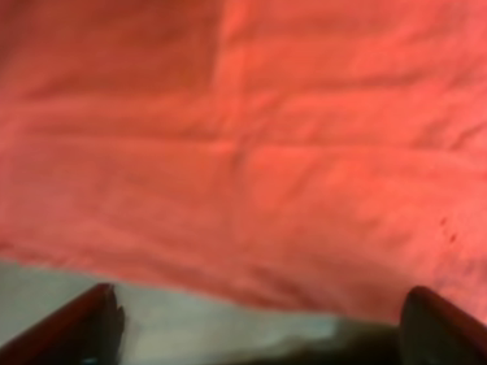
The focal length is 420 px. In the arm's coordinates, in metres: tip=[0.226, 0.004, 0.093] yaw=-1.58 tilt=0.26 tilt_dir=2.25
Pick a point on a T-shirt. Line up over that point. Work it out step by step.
T-shirt: at (291, 114)
Spot straight below the gripper: (312, 99)
Offset right in the picture ≈ -0.009 m
Offset up in the picture ≈ -0.009 m
Picture right, in the arm's axes = (cos(yaw), sin(yaw)) = (cos(-1.58), sin(-1.58)) = (-0.009, -1.000)
Picture up, in the arm's axes = (-sin(yaw), cos(yaw)) = (1.000, -0.009)
Move = offset right × picture right + offset up × picture up = -0.009 × (-0.009, -1.000) + (-0.009) × (1.000, -0.009) = (-0.009, 0.009) m
Goal = tip + move = (0.226, 0.004) + (-0.009, 0.009) = (0.217, 0.013) m
Distance to move = √((-0.009)² + 0.009²) = 0.013 m
Lined up before moving (within 0.02 m)? 0.013 < 0.02, so yes
